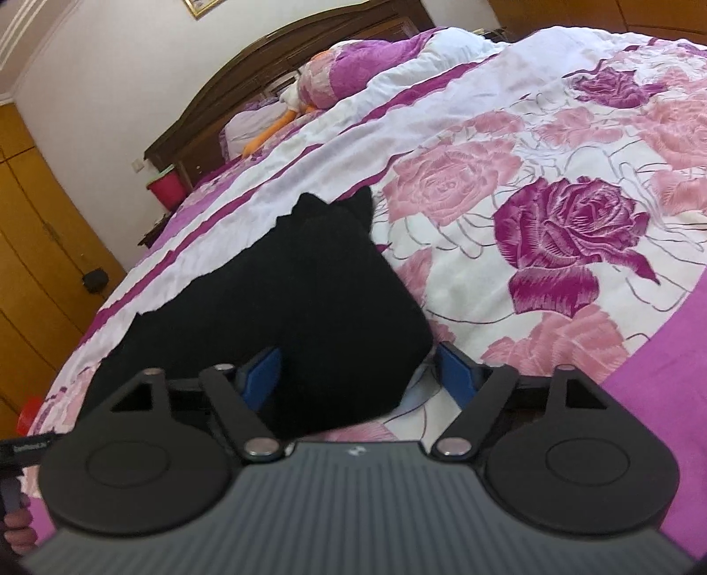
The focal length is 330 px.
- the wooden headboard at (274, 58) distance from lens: 168.9 centimetres.
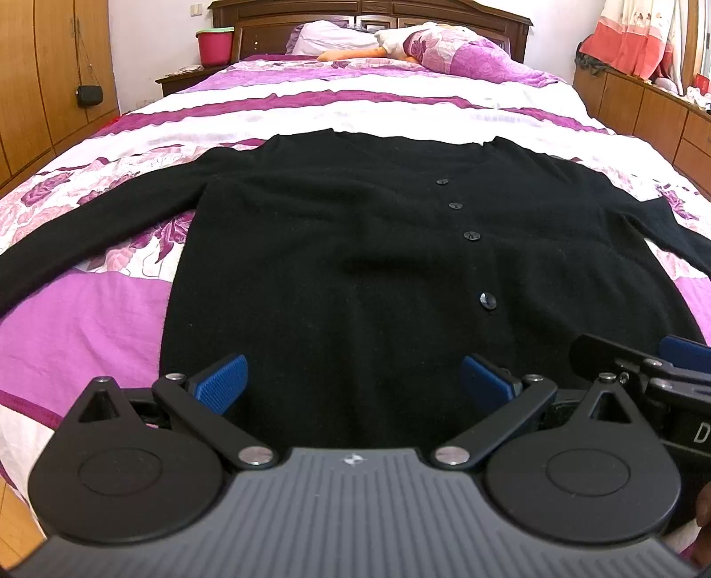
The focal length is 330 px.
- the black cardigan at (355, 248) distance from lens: 23.2 centimetres.
